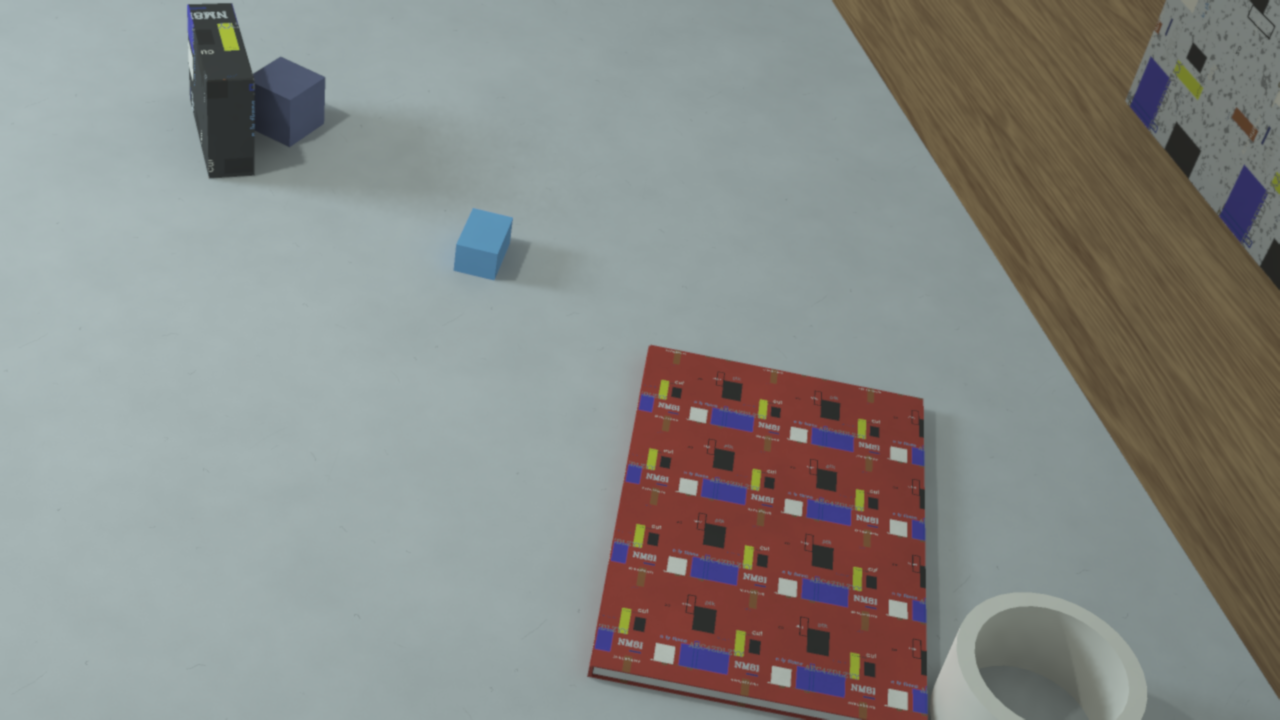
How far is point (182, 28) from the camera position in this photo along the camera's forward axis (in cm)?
118.6

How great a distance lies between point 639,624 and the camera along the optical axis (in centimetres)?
82.8

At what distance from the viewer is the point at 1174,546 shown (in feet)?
3.093

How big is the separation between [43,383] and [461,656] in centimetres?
28.9

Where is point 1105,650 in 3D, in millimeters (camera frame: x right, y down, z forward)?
(231, 144, 818)

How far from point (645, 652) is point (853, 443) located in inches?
8.11

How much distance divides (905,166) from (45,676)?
698 millimetres

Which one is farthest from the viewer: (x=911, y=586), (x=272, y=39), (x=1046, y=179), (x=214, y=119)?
(x=1046, y=179)

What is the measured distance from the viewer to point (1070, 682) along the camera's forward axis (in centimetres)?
84.6

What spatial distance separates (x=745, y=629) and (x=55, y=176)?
53.0cm

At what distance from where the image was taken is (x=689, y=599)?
33.29 inches

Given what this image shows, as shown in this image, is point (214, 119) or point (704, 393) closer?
point (704, 393)

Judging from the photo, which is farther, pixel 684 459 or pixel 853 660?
pixel 684 459

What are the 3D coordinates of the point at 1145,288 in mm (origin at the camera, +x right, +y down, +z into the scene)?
(704, -100, 2300)

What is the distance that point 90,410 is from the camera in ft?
2.930

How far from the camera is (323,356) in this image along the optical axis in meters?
0.953

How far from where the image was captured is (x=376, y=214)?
105.9 cm
